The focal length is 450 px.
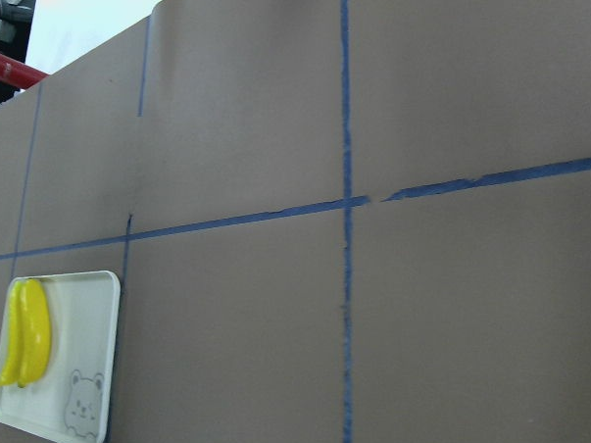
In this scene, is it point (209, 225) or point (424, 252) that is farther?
point (209, 225)

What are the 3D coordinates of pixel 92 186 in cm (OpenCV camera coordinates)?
(-36.3, -6.2, 81.5)

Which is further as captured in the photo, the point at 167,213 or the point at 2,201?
the point at 2,201

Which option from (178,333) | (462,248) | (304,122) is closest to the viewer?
(462,248)

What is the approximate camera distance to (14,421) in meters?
0.824

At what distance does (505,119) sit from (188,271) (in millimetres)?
428

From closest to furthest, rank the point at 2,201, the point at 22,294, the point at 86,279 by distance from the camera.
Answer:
the point at 86,279 → the point at 22,294 → the point at 2,201

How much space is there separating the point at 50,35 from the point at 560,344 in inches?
58.12

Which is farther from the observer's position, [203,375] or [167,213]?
[167,213]

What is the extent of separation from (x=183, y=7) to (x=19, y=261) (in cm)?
61.5

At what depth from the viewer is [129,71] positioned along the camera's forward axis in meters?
0.808

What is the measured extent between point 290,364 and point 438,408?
0.537 ft

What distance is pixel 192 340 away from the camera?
59.0 centimetres

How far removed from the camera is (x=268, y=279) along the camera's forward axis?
53.1cm

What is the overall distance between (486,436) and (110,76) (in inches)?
32.43

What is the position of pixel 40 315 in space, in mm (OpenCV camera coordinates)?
(-452, 166, 809)

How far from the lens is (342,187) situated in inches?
19.32

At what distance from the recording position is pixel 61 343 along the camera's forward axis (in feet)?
2.566

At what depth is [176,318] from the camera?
61.7 cm

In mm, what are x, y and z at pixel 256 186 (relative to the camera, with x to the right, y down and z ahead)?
(-49, -44, 569)

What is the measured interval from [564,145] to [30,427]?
2.949 ft

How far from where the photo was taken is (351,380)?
44.5 centimetres

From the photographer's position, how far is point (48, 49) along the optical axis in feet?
4.270
